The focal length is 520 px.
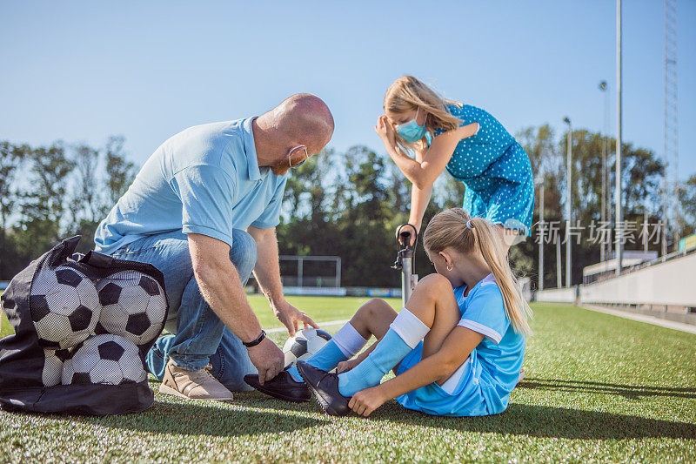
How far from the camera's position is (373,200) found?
174 feet

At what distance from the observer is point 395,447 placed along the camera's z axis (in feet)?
5.61

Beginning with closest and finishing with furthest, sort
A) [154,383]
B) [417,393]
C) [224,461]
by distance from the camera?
[224,461] → [417,393] → [154,383]

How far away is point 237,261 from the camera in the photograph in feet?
8.65

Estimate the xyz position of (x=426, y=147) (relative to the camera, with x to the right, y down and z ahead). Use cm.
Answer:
(51, -55, 342)

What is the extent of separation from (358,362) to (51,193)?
45.6 m

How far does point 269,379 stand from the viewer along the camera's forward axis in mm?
2393

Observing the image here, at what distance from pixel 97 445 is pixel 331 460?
733 mm

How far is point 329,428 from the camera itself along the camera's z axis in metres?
1.94

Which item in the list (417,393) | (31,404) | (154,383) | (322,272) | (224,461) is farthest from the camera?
(322,272)

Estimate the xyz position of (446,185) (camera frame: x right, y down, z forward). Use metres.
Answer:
(8.81, -4.11, 46.84)

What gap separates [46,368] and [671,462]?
86.8 inches

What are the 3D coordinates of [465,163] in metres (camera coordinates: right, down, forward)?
(0.76, -0.44, 3.39)

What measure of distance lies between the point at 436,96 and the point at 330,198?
163 ft

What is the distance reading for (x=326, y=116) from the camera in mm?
2623

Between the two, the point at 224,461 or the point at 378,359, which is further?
the point at 378,359

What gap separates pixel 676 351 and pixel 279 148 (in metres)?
4.59

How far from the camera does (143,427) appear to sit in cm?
186

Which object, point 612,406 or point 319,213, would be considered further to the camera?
point 319,213

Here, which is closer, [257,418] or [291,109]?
[257,418]

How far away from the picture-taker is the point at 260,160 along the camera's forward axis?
8.92 feet

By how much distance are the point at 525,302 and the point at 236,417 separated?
138 centimetres

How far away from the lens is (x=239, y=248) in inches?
104
